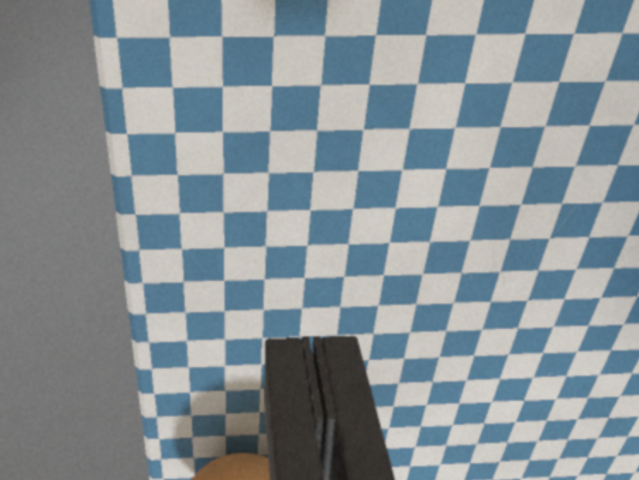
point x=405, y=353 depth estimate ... 9.9 inches
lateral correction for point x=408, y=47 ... Right: 1.3 inches
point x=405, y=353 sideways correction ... Right: 2.0 inches
